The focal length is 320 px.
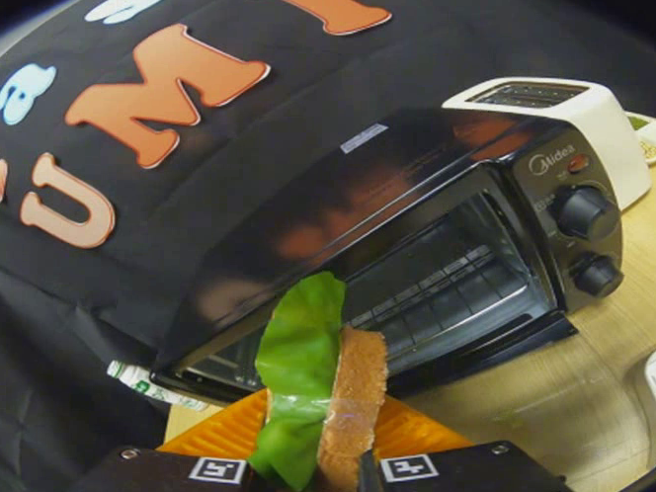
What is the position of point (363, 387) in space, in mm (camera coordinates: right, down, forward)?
(12, 54, 99)

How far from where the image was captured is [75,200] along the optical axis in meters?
0.605

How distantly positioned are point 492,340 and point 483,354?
0.015 metres

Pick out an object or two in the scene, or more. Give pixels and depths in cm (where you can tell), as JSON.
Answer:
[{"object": "sandwich", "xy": [322, 385], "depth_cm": 9.9}, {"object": "black cloth wall", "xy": [0, 326]}, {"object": "black toaster oven", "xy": [405, 237]}, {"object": "white toaster", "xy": [613, 138]}, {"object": "orange mat", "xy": [227, 430], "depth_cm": 8.9}]

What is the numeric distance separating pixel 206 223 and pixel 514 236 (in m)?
0.648

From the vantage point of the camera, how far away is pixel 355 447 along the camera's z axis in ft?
0.267

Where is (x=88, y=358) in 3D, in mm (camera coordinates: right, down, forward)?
(-794, 401, 791)

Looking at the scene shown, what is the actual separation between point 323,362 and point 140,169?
666 millimetres

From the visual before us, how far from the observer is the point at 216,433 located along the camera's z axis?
86 millimetres

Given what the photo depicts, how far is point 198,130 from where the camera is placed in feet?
1.827

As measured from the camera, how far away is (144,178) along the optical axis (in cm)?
60.4

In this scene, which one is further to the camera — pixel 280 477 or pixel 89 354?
pixel 89 354

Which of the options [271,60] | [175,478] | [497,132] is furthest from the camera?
[271,60]

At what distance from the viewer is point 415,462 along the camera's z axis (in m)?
0.063

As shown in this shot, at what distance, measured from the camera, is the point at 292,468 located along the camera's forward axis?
2.93 inches

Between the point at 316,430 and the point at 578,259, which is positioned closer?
the point at 316,430

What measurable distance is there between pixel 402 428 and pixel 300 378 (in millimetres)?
41

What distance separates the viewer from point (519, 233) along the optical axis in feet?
0.495
